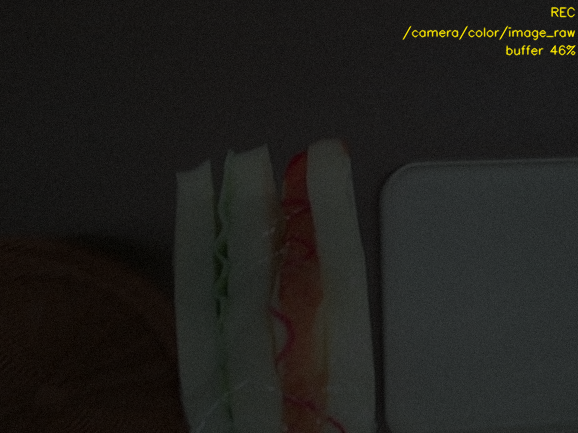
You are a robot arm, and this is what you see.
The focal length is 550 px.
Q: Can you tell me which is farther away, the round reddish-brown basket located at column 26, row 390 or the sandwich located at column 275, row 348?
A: round reddish-brown basket
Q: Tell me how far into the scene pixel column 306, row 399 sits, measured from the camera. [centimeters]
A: 12.0
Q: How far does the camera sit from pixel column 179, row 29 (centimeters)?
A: 47.3
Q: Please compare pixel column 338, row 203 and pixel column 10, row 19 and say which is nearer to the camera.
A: pixel column 338, row 203
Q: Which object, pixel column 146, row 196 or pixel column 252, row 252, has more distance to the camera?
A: pixel column 146, row 196
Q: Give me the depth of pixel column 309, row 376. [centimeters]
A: 12.2
